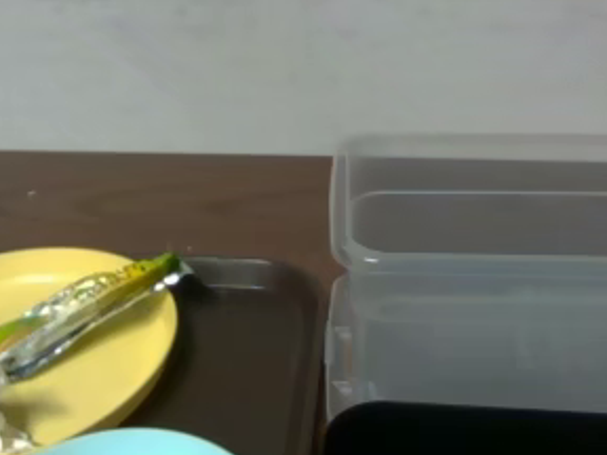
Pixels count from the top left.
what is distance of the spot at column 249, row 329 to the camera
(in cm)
around 39.7 cm
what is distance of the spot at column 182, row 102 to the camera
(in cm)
around 61.3 cm
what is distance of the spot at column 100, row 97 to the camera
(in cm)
around 61.9 cm
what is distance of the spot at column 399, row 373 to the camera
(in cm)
around 32.9 cm
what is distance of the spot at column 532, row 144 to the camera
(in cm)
around 37.3 cm
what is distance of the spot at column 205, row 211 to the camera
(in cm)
around 53.6 cm
